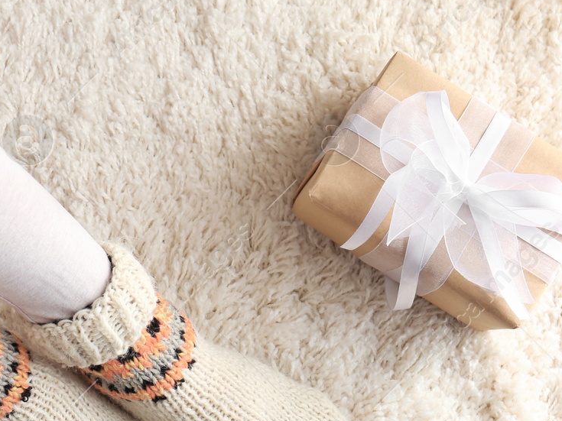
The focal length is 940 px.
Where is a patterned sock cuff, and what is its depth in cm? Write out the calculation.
Pixel: (150, 358)
Edges: (107, 395), (189, 322)
Size in pixels = sqrt((189 - 107)**2 + (395 - 322)**2) = 110 px
Real size ~ 7.8 cm
Distance from the camera = focal length * real size / size in pixels = 940 * 7.8 / 110 = 66.7 cm
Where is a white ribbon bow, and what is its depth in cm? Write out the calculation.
Pixel: (462, 203)
Edges: (348, 118), (560, 261)
Size in pixels = sqrt((560 - 348)**2 + (261 - 118)**2) = 256 px
Real size ~ 18.9 cm
Distance from the camera = focal length * real size / size in pixels = 940 * 18.9 / 256 = 69.4 cm
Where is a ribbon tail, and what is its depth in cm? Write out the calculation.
Pixel: (498, 263)
Edges: (475, 206), (521, 318)
Size in pixels = sqrt((521 - 475)**2 + (318 - 206)**2) = 121 px
Real size ~ 8.8 cm
Distance from the camera = focal length * real size / size in pixels = 940 * 8.8 / 121 = 68.4 cm
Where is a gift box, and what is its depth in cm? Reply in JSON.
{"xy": [449, 197], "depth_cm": 68.9}
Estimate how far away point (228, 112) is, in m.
0.78
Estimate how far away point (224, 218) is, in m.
0.79
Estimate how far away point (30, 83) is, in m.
0.78
